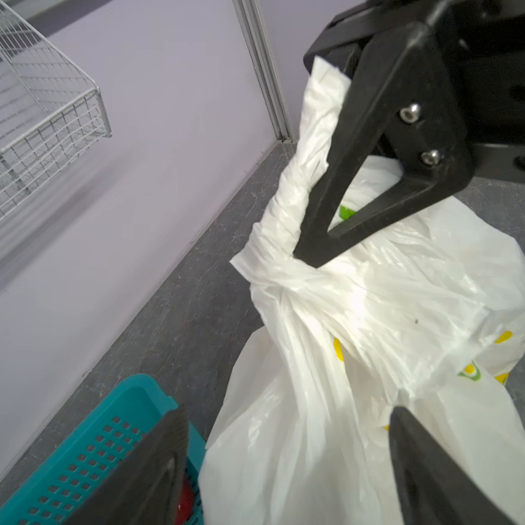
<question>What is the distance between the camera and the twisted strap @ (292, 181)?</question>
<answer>Close to 10.7 cm.</answer>
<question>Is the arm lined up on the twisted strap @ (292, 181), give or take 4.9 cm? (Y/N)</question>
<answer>N</answer>
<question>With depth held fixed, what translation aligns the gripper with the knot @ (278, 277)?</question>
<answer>Approximately 0.0 cm to the right and 3.3 cm up.</answer>
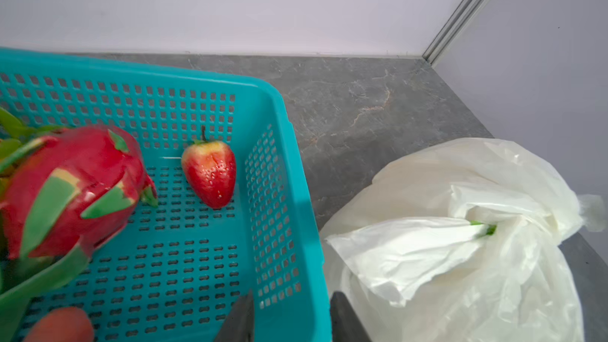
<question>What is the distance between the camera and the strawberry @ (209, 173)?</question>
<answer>Close to 28.4 cm.</answer>
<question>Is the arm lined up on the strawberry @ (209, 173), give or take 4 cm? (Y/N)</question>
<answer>N</answer>
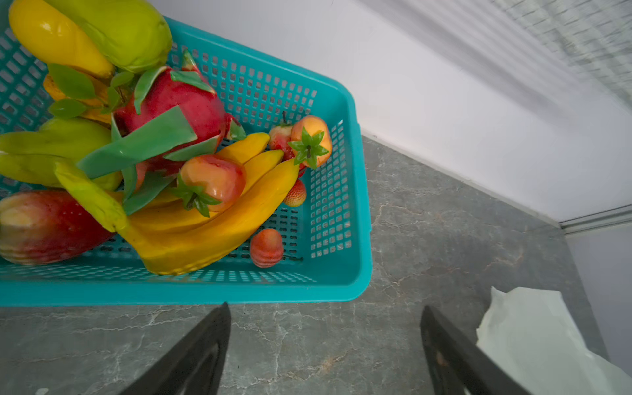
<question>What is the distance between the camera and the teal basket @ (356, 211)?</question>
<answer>Close to 24.3 cm.</answer>
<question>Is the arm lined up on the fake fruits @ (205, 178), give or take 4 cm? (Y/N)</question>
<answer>N</answer>
